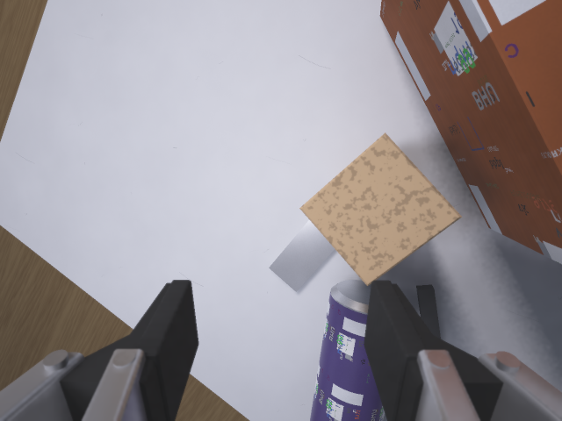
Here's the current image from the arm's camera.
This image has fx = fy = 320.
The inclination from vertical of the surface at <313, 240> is 90 deg.
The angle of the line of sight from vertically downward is 16 deg.
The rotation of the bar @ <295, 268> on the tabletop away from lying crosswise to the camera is 51 deg.
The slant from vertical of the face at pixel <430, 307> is 90 deg.
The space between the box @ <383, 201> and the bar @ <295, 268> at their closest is 2 centimeters.
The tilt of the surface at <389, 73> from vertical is 90 deg.
